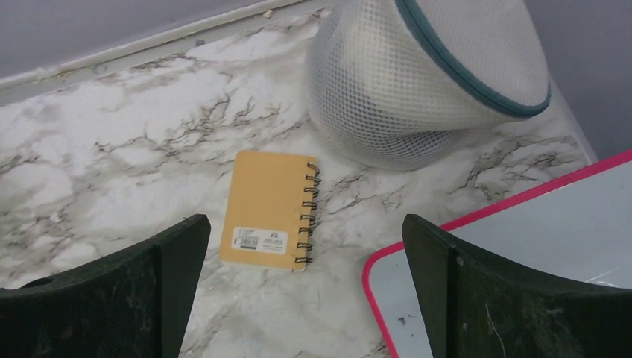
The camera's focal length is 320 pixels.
> Could you estimate how far the yellow notebook is from the camera?
Looks like 29.6 centimetres.
> Compared with the jaws, is the yellow notebook on the left or the right?
It's left for the yellow notebook.
> How far ahead along the tool axis is the laundry bag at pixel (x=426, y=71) from the TCP?
I'd say 10.1 centimetres.
> need to line the fingers up with the laundry bag, which way, left or right?
Easy: right.
